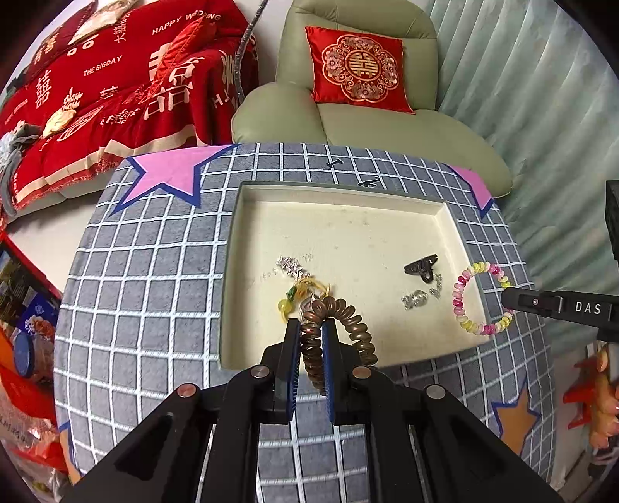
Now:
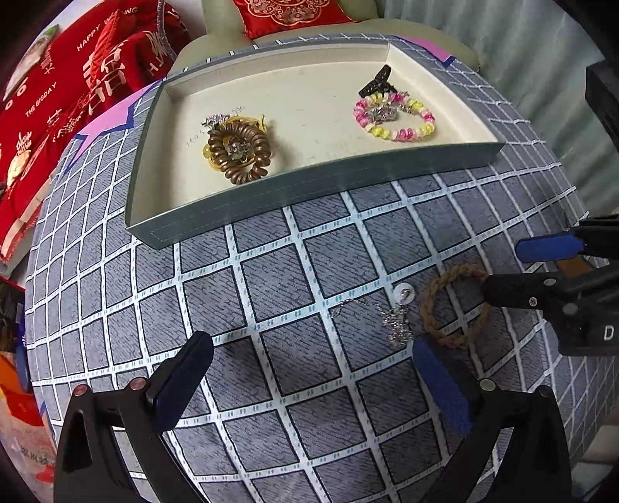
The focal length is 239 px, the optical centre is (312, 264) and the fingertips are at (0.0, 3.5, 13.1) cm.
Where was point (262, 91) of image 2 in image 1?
[330, 239]
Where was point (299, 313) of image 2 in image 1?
[323, 438]
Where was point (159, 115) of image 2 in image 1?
[236, 227]
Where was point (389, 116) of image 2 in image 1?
[419, 303]
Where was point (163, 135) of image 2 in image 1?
[238, 252]
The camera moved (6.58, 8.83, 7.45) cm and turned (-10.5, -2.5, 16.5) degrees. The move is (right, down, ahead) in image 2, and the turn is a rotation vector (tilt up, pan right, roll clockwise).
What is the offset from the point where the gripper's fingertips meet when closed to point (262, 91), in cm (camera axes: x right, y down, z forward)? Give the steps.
Match in image 1: (330, 239)
Lens distortion: too large to triangulate
Depth by eye ≈ 19.1 cm
Right of the camera ≈ -5.1 cm
Down from the camera ≈ -17.4 cm
From the fingertips = (right, down, depth) − fingertips = (-5.1, -17.4, 19.1) − (0.0, 3.5, 13.1) = (-5.1, -20.9, 6.0) cm
Would the fingertips close on that exact spot? no
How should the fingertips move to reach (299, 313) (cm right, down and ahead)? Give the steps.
Match in image 1: (323, 438)
Lens distortion: too large to triangulate
Depth by eye ≈ 12.7 cm
Right of the camera = (x − centre x) × depth ÷ focal length = (299 − 312) × 12.7 ÷ 239 = -0.7 cm
Down from the camera = (y − centre y) × depth ÷ focal length = (313 − 264) × 12.7 ÷ 239 = 2.6 cm
From the fingertips = (right, down, depth) − fingertips = (-0.7, 2.6, 12.7) − (0.0, 3.5, 13.1) = (-0.7, -0.9, -0.4) cm
Would the fingertips close on that exact spot? yes
